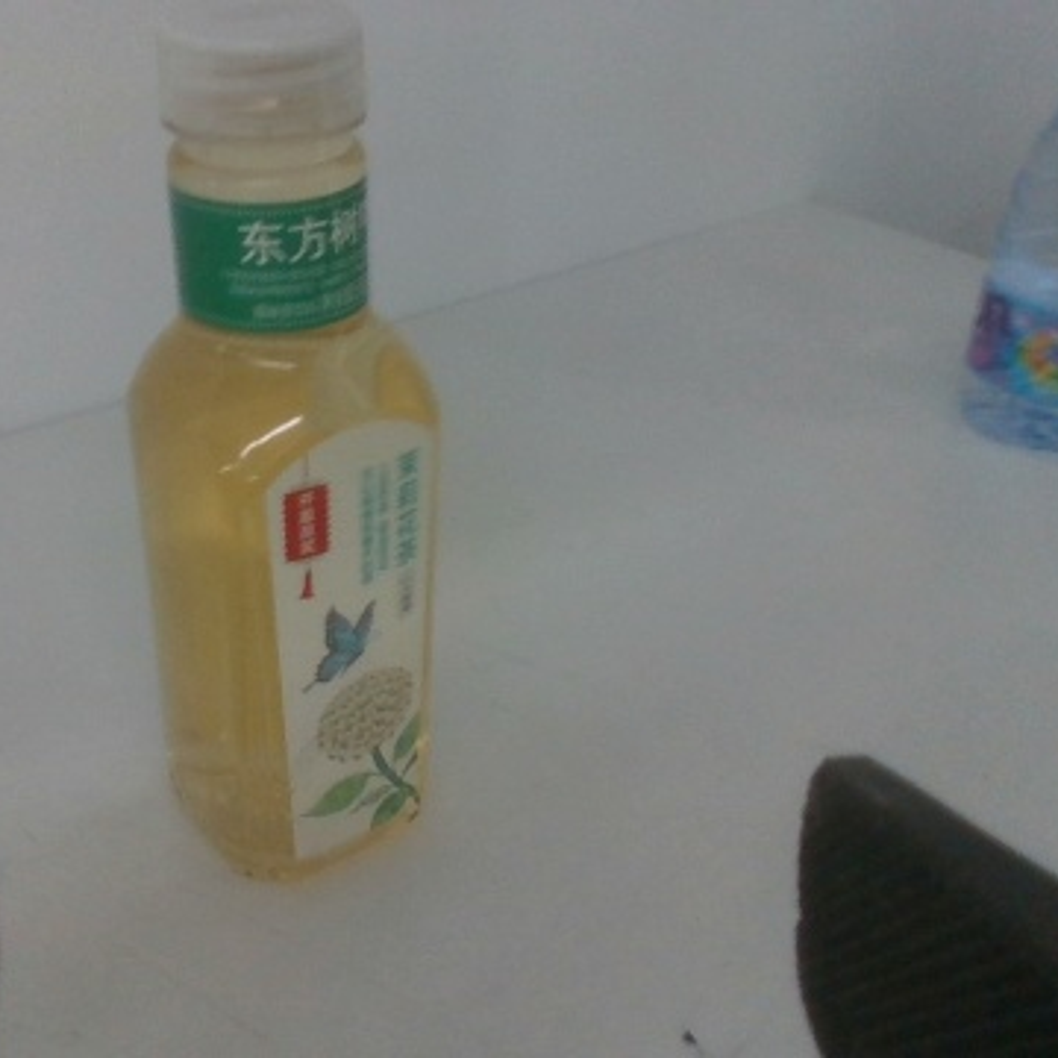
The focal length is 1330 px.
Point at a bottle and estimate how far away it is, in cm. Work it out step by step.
Location: (283, 468)
Opposite edges: (133, 439), (439, 439)
Size in pixels = 439 − 133 = 306 px
Actual size ≈ 6.6 cm
Depth = focal length × actual size ÷ size in pixels = 1330 × 6.6 ÷ 306 = 28.7 cm
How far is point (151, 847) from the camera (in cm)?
35.2
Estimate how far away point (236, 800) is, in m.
0.329
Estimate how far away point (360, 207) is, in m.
0.265
